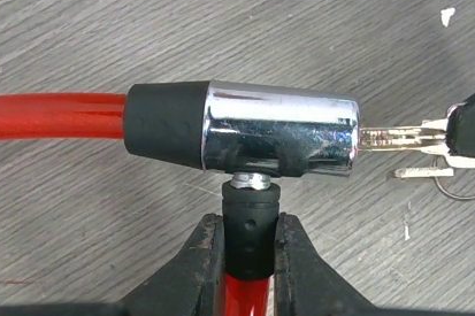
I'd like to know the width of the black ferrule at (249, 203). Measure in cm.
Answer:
1.3 centimetres.
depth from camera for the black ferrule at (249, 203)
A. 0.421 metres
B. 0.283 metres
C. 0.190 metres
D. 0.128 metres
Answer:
D
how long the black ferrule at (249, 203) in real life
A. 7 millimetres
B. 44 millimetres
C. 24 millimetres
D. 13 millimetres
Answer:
C
